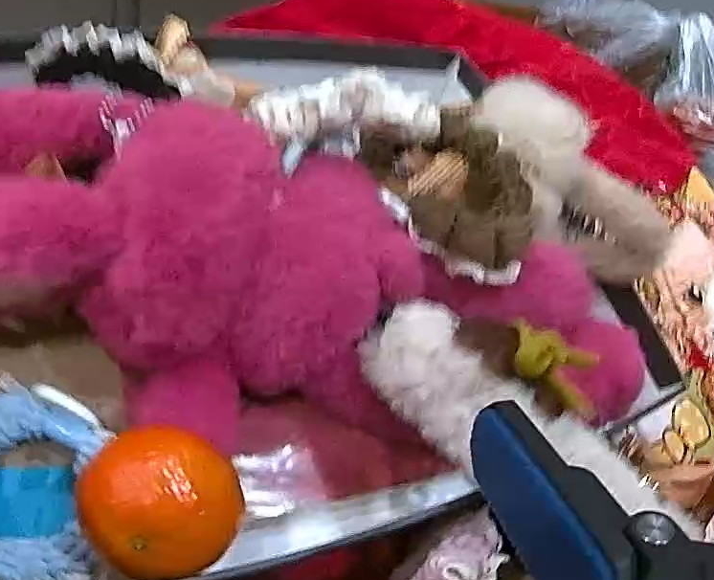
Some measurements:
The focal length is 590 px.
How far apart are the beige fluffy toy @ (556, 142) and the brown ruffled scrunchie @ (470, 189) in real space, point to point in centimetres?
approx. 5.1 cm
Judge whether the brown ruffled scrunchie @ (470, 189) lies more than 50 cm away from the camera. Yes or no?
no
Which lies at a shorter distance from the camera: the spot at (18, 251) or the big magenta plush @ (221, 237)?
the spot at (18, 251)
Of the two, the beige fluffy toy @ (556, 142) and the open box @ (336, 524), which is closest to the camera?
the open box
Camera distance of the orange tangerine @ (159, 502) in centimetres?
approx. 11.4 cm
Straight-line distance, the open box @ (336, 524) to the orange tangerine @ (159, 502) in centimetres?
approx. 5.1 cm
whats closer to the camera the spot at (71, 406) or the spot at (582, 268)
the spot at (71, 406)
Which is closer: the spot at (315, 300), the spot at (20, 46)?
the spot at (315, 300)
